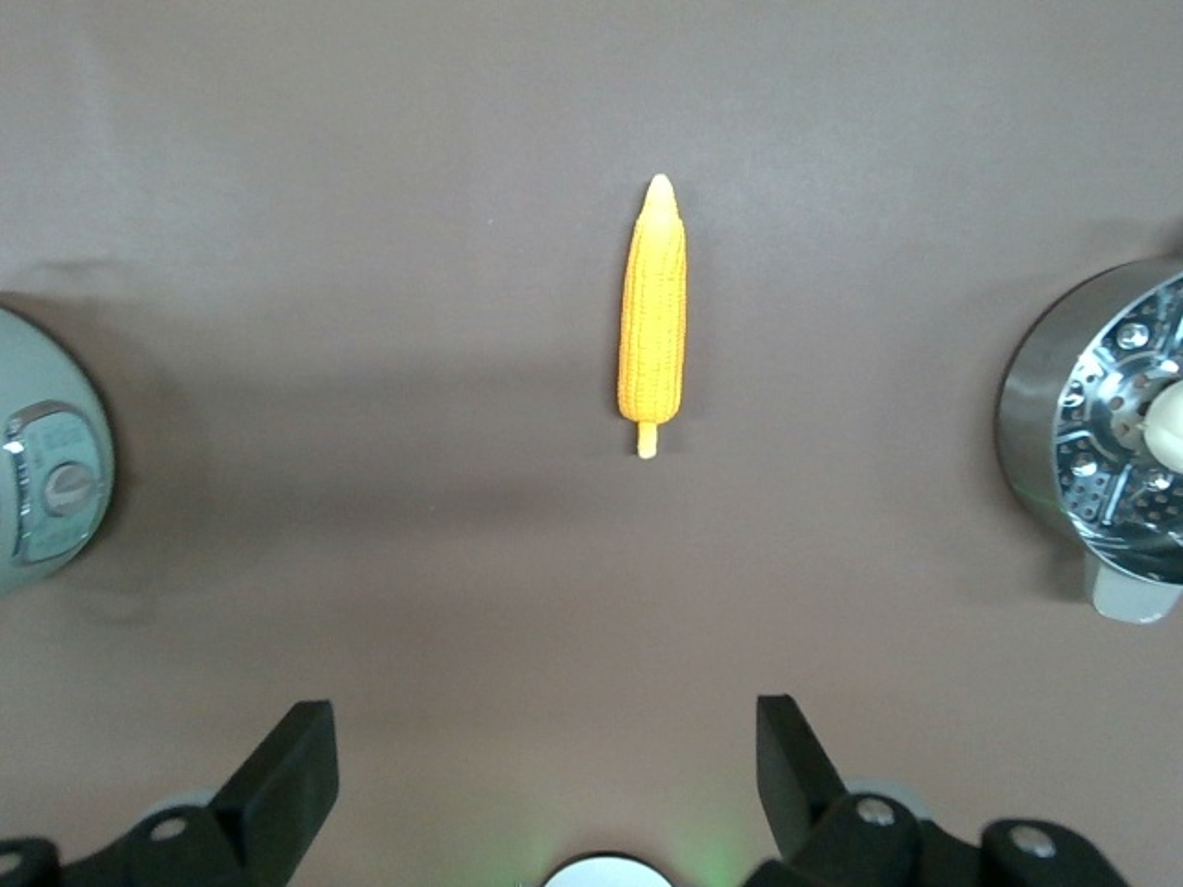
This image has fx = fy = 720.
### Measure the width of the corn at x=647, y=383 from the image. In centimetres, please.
I'd put it at 4.5 centimetres.

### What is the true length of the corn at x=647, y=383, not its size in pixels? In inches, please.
Somewhere around 8.3 inches.

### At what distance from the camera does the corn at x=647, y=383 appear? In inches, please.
That's 21.2 inches.

